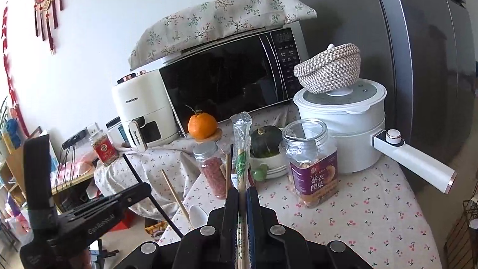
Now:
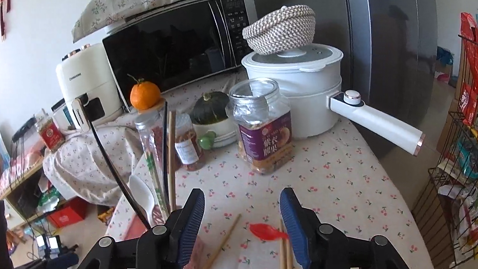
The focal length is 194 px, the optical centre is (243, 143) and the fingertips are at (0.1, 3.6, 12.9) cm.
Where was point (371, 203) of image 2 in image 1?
[402, 238]
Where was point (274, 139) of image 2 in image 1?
[321, 176]
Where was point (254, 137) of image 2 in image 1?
[303, 175]
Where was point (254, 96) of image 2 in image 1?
[305, 138]
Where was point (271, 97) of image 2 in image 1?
[321, 139]
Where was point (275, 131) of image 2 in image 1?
[322, 169]
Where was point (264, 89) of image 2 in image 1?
[314, 129]
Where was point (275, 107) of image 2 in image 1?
[323, 148]
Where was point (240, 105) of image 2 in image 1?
[292, 146]
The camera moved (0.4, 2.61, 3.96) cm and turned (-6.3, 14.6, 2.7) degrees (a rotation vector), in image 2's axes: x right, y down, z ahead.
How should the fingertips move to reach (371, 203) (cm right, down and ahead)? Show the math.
Match in image 1: (402, 238)
Lens distortion: too large to triangulate
Depth by eye ≈ 26.3 cm
Right of the camera ≈ 21.6 cm
Down from the camera ≈ 10.0 cm
Offset = (right, down, depth) - fingertips = (21.6, 10.0, 26.3) - (0.1, 3.6, 12.9) = (21.5, 6.4, 13.4) cm
Between the fingers? no
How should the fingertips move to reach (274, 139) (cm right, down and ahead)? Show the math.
Match in image 1: (321, 176)
Lens distortion: too large to triangulate
Depth by eye ≈ 33.6 cm
Right of the camera = (x - centre x) × depth / focal length = (274 - 243) × 33.6 / 194 = 5.4 cm
Down from the camera = (y - centre y) × depth / focal length = (139 - 143) × 33.6 / 194 = -0.7 cm
Offset = (right, down, depth) - fingertips = (5.4, -0.7, 33.6) - (0.1, 3.6, 12.9) = (5.3, -4.3, 20.7) cm
Between the fingers? no
